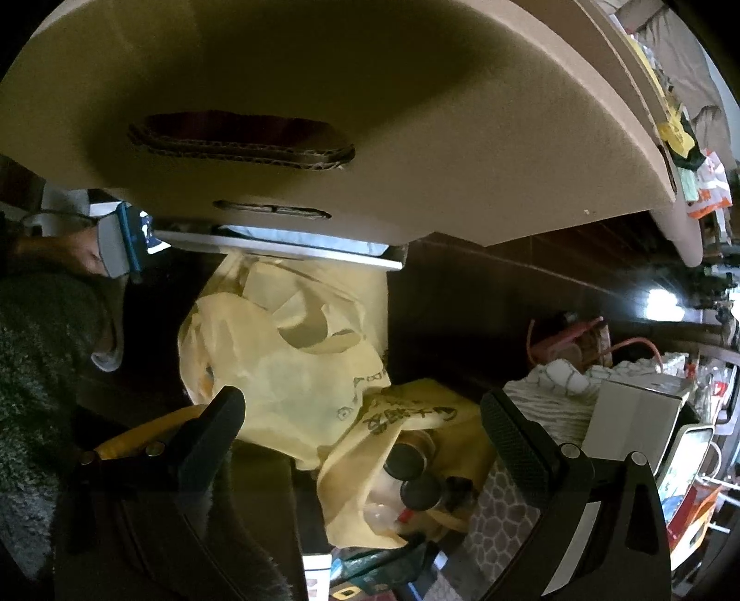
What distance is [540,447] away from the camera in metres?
0.063

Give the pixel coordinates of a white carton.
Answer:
[638, 411]

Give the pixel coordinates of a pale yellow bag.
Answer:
(287,361)

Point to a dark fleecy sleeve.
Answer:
[41, 361]

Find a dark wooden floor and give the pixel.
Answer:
[462,315]

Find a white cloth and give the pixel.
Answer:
[564,383]

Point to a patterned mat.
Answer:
[500, 522]

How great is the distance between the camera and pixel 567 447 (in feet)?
0.203

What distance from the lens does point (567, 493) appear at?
44 millimetres

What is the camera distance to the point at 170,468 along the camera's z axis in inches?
1.97

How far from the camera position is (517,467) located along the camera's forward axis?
0.069 metres

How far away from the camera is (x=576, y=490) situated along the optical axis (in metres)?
0.043
